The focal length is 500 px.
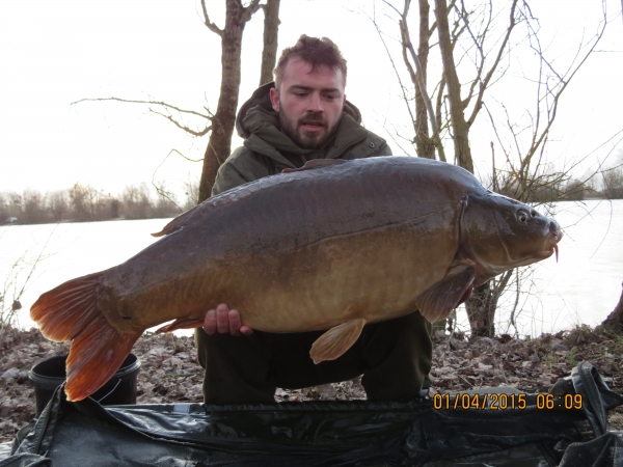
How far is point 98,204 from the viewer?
685cm

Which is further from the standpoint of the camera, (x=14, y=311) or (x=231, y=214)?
(x=14, y=311)

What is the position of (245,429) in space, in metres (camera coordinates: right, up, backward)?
(-0.22, -0.65, -1.66)

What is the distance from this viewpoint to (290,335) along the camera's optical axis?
6.40 feet

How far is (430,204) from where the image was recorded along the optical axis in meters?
1.56

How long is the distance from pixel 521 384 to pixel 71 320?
2.19 m

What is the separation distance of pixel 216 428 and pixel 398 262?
32.5 inches

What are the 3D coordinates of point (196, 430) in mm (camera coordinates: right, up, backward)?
(-381, -653, -1650)

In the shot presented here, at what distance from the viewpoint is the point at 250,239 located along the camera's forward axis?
1526mm

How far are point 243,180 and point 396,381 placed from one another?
3.48 ft

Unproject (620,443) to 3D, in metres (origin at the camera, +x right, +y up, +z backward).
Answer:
(0.73, -0.50, -1.17)

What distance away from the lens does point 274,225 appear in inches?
60.4

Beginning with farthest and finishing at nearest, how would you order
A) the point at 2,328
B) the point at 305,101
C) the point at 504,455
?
the point at 2,328 → the point at 305,101 → the point at 504,455

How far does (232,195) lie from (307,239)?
29 cm

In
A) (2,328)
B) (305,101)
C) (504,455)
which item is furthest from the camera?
(2,328)

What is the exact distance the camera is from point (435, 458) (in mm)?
1489

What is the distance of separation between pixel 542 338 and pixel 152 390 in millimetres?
2894

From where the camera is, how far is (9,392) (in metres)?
2.77

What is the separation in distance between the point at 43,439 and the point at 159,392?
1333 millimetres

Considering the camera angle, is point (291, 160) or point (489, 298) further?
point (489, 298)

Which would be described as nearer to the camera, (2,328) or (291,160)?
(291,160)

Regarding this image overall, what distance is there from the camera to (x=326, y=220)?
1.53 meters

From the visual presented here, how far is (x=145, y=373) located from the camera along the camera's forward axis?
10.3 ft
